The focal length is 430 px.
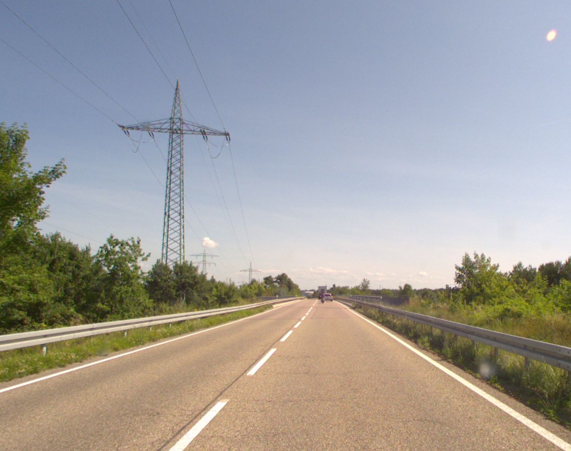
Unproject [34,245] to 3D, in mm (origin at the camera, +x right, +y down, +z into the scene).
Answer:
(-8204, 756, 15488)

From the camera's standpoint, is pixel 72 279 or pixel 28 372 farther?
pixel 72 279

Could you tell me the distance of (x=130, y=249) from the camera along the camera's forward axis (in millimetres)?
28945

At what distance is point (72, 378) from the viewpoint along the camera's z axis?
8329 millimetres

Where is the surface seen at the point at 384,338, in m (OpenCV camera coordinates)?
(3.39, 3.74, 13.90)

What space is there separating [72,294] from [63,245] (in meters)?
3.83

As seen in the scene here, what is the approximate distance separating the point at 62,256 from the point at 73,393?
23.7 metres

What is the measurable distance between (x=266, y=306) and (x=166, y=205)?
102 ft

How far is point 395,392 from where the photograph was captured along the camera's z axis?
20.1ft

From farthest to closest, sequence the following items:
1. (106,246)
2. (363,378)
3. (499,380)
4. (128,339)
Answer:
(106,246) > (128,339) > (363,378) > (499,380)

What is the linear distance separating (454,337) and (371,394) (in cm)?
540

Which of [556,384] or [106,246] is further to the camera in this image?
[106,246]

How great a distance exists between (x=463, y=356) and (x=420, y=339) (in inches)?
133

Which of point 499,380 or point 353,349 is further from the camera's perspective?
point 353,349

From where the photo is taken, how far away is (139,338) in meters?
13.5

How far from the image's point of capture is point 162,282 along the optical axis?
4054 cm

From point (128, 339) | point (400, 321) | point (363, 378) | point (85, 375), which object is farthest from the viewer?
point (400, 321)

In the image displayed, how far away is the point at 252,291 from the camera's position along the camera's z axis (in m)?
76.6

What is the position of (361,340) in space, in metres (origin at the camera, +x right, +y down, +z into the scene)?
(2.54, 3.70, 13.61)

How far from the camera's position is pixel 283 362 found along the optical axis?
31.3 ft

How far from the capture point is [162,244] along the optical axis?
2590 inches

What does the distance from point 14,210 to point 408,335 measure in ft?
45.1

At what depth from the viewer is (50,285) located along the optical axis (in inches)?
920
